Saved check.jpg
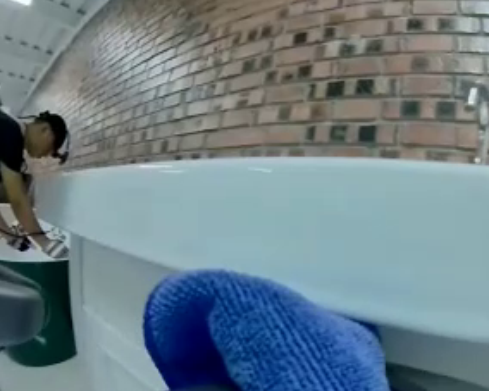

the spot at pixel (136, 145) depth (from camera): 1214 millimeters
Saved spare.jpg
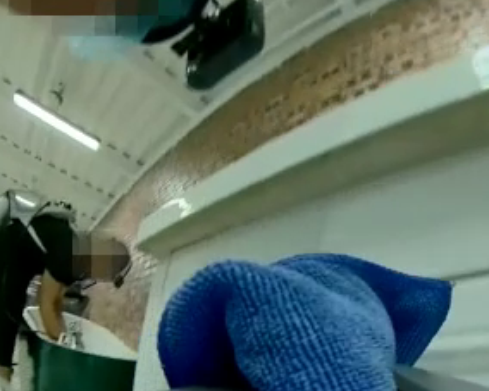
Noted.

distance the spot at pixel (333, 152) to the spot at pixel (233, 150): 1463 millimeters
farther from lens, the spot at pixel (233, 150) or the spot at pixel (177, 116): the spot at pixel (177, 116)
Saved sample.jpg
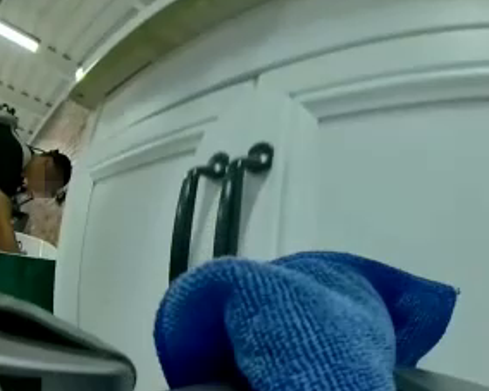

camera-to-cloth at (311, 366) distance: 52 millimeters
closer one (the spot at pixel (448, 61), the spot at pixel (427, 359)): the spot at pixel (427, 359)
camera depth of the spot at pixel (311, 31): 171 millimeters
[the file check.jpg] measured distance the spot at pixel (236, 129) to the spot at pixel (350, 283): 782 millimeters
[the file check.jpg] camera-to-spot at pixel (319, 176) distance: 75 millimeters
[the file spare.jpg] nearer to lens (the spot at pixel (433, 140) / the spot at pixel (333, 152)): the spot at pixel (433, 140)
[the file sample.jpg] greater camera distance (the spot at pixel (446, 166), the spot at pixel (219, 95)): the spot at pixel (219, 95)
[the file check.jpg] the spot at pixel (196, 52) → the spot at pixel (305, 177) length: 1109 millimeters
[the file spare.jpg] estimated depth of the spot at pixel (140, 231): 457 millimeters
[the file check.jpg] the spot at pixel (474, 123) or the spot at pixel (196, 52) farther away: the spot at pixel (196, 52)
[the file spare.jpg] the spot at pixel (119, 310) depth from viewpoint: 2079 millimeters
